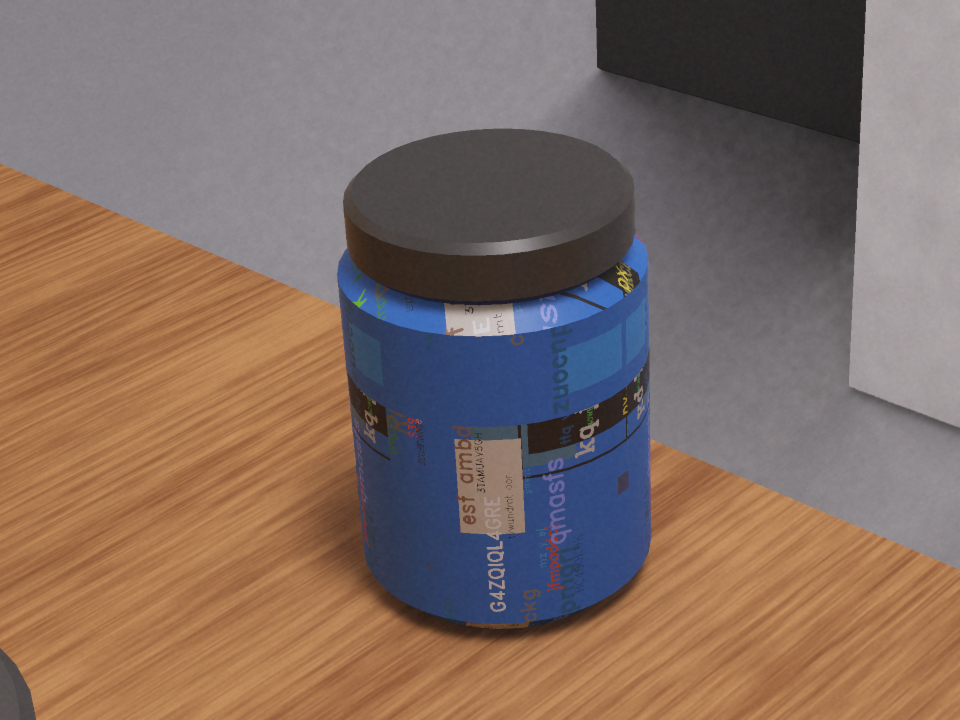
Hey, which is nearer the camera, point <951, 570> or point <82, 64>?
Answer: point <951, 570>
Is the gap between the camera and point <597, 624> smaller than 0.6 m? Yes or no?
Answer: yes
Depth reading at the jar at pixel <498, 374> in m?
Answer: 0.436
Give the depth of point <665, 457> relative to the camera. (Unit: m)
Answer: 0.540
how far away is point <629, 268> from the camera in this shot
(Unit: m)
Answer: 0.450
